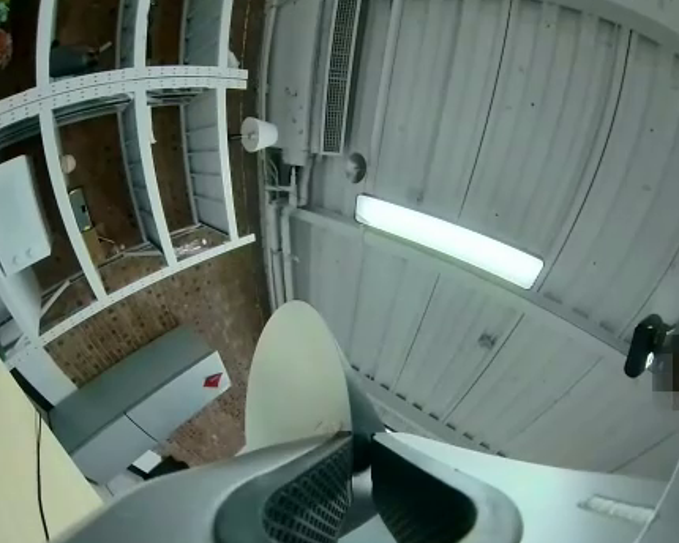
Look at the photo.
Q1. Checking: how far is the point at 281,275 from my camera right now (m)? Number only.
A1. 2.552

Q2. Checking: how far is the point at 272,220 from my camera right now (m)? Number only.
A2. 2.253

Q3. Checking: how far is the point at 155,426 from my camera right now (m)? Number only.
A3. 1.350

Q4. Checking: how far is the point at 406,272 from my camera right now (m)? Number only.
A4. 2.046

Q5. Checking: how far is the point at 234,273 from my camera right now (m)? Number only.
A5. 2.410

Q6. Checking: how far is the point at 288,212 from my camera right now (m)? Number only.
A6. 2.185

